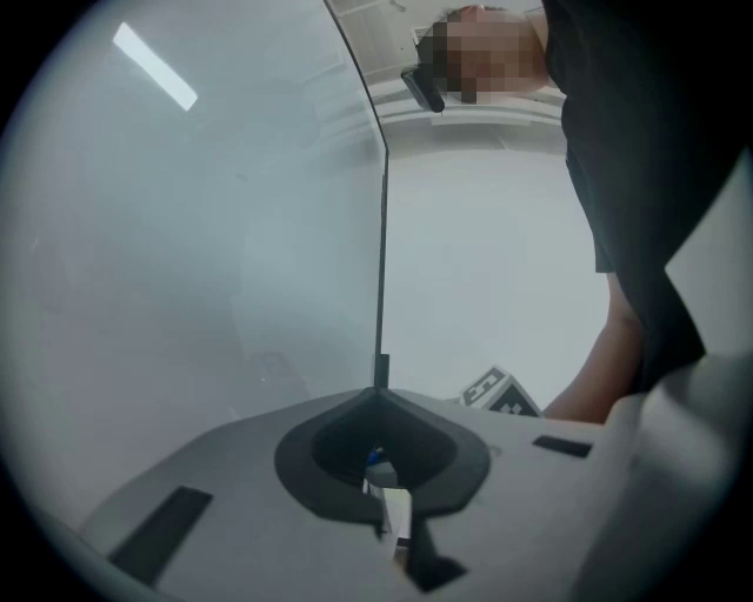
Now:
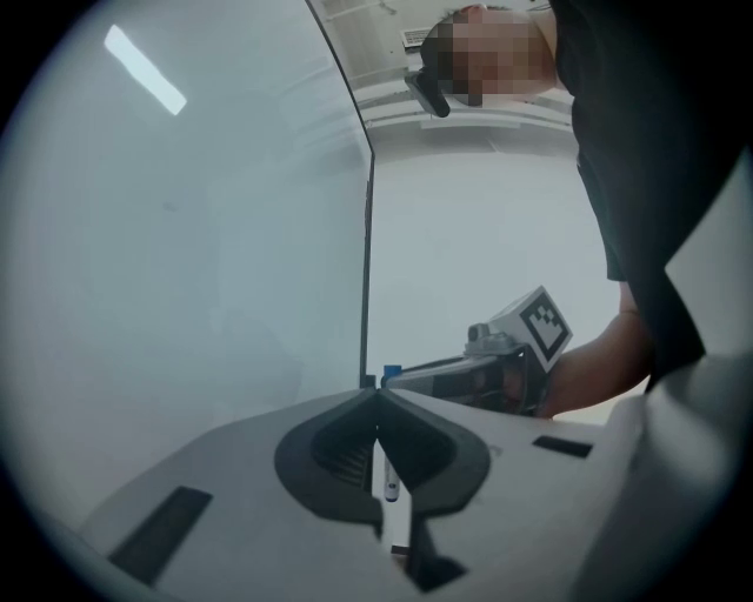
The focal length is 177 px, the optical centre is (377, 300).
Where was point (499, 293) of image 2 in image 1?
[507, 290]
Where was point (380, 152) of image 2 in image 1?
[393, 147]
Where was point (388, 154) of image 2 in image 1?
[401, 150]
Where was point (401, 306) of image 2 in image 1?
[410, 300]
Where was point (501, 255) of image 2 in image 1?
[510, 253]
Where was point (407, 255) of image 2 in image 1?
[417, 250]
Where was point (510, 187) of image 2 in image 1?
[521, 186]
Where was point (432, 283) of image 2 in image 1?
[441, 279]
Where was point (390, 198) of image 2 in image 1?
[401, 193]
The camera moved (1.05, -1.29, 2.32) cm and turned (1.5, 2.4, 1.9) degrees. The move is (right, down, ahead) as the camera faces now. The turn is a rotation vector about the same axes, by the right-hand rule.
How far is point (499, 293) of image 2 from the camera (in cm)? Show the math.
In image 1: (507, 290)
Lens distortion: too large to triangulate
Depth ~ 78.8 cm
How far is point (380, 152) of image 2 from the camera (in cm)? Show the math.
In image 1: (393, 147)
Lens distortion: too large to triangulate
Depth ~ 139.5 cm
